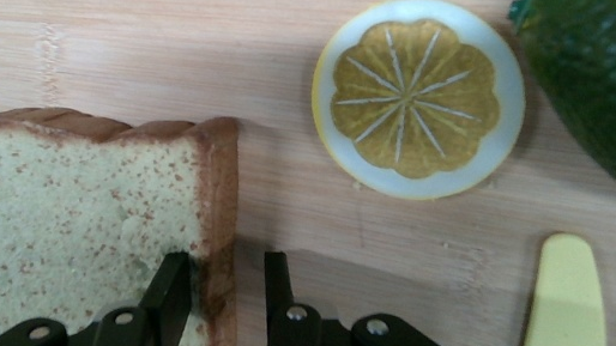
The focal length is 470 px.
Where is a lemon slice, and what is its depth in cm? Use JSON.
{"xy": [417, 98], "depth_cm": 13.2}
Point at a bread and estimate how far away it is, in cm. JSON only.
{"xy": [53, 212], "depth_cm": 17.0}
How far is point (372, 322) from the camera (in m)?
0.110
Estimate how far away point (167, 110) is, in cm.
16.6
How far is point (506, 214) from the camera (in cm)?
13.2
